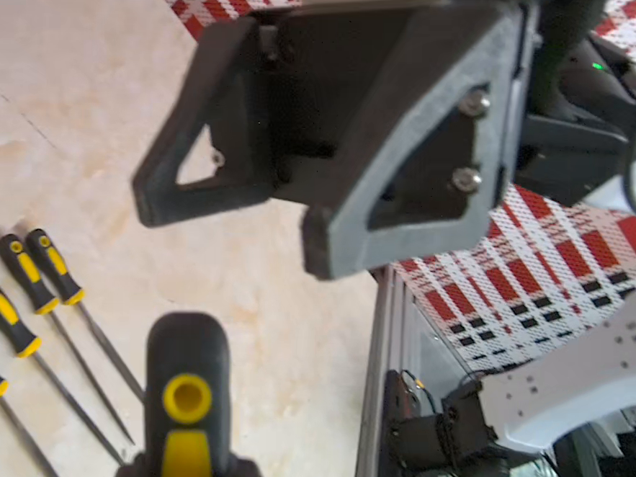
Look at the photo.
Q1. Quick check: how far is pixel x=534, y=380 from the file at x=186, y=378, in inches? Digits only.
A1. 20.7

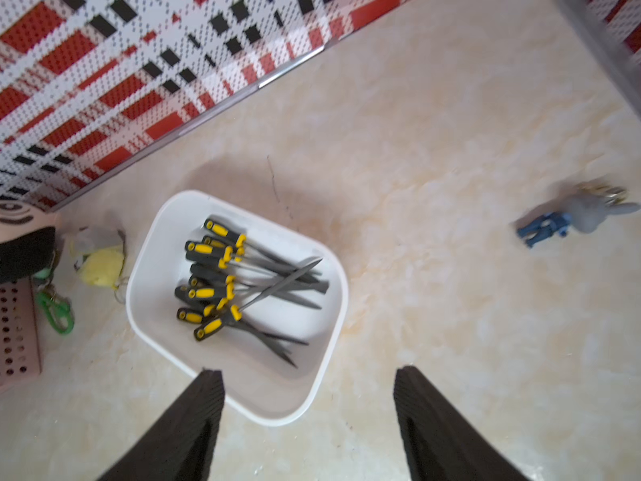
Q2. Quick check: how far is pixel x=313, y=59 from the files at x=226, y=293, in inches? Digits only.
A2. 12.5

